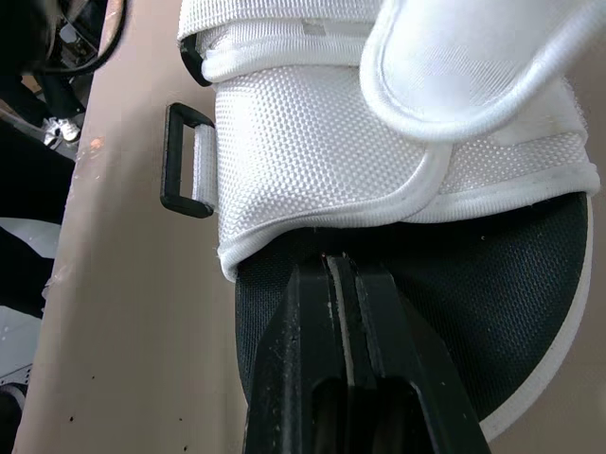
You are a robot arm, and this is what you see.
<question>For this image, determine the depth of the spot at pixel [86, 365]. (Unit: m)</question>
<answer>0.146 m.</answer>
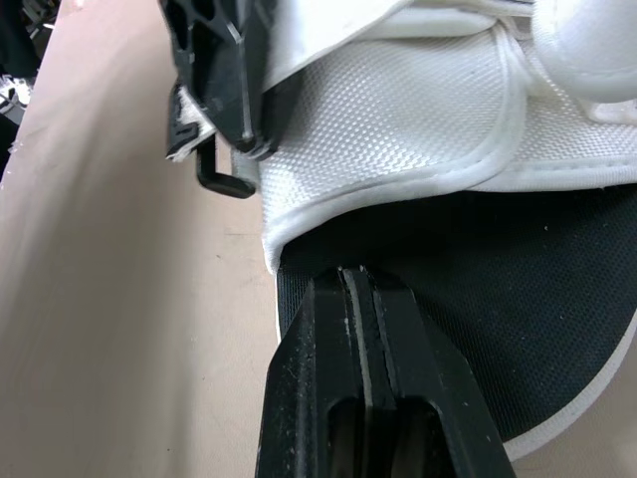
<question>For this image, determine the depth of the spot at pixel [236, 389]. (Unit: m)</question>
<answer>0.116 m.</answer>
